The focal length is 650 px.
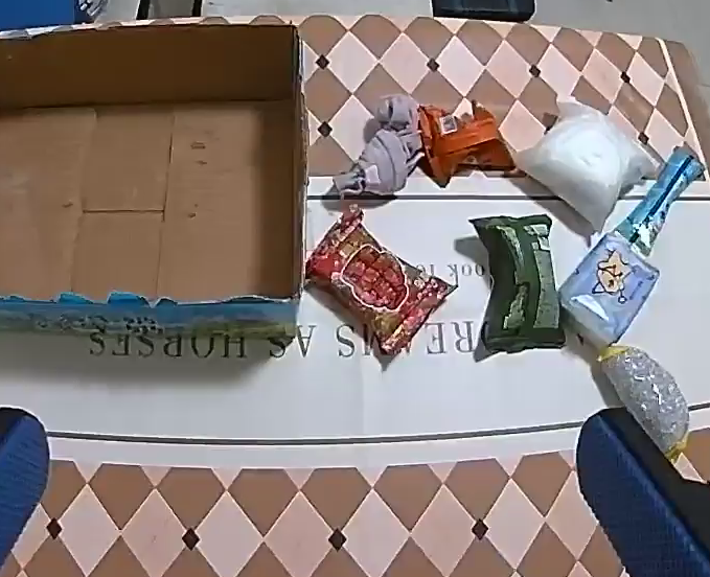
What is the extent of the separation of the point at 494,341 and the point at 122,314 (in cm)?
30.8

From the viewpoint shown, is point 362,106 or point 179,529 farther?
point 362,106

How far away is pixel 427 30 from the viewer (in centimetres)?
66.0

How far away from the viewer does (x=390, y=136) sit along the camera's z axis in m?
0.570

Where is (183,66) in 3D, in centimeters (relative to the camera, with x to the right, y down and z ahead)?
(-15.7, -20.3, 54.8)

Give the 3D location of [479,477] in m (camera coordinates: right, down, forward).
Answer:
(0.105, 0.160, 0.518)

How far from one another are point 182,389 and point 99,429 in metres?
0.080

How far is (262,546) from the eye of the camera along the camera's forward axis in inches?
19.03

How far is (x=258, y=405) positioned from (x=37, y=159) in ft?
1.057

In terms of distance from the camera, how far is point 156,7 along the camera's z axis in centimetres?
124.0

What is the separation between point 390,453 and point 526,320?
159mm

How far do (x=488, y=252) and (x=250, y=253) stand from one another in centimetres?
21.7

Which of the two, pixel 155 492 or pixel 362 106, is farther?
pixel 362 106

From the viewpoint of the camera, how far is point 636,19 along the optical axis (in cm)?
165.4

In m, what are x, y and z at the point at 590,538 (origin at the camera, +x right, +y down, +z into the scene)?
(0.207, 0.223, 0.508)

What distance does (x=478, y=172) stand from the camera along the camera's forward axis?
2.001 ft

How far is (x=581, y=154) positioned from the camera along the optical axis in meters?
0.572

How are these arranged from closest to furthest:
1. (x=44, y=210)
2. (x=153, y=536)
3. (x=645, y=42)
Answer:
1. (x=153, y=536)
2. (x=44, y=210)
3. (x=645, y=42)

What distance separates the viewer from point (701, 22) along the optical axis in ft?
5.557

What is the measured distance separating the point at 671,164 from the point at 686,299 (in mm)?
147

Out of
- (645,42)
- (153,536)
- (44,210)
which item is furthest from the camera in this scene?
(645,42)

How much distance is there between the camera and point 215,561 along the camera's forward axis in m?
0.475
